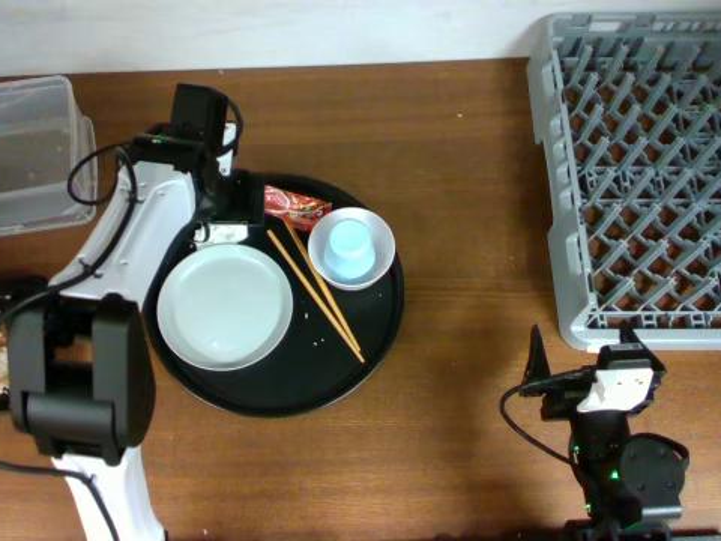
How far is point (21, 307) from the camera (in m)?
0.490
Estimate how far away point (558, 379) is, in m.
0.709
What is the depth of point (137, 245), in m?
0.552
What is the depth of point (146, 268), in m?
0.567
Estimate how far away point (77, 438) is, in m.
0.521
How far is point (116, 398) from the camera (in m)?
0.502
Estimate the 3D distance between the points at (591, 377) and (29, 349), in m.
0.532
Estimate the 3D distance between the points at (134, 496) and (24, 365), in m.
0.179
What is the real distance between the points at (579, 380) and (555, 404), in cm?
3.5
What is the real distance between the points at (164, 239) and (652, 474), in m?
0.474
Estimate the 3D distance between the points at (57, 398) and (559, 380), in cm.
48.0
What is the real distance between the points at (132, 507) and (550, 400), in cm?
42.2
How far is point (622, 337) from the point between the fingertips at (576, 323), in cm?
5.2
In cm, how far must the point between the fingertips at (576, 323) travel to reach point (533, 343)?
6.4
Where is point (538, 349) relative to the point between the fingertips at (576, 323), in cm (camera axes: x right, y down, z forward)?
-5.3, 2.5, -3.5
